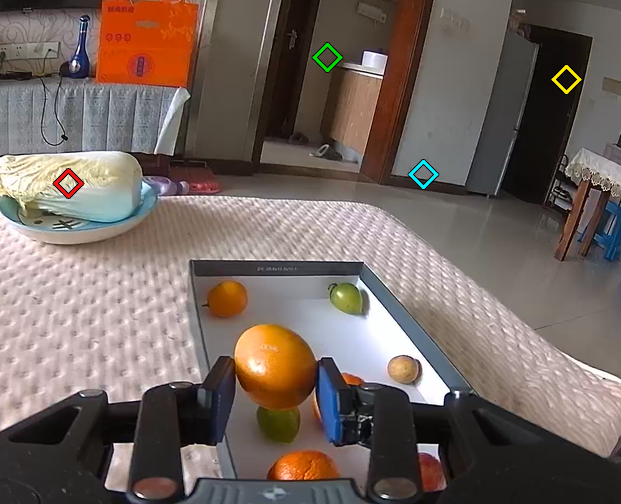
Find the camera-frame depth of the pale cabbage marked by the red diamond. The pale cabbage marked by the red diamond sits about 39 centimeters away.
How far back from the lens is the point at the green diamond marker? It's about 342 centimeters away.
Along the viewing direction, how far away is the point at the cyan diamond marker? Roughly 297 centimeters from the viewpoint.
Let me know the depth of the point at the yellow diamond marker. 344 centimeters.
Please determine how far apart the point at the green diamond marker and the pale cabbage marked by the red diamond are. My estimate is 350 centimeters.
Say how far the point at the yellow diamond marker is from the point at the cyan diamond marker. Somewhere around 236 centimeters.
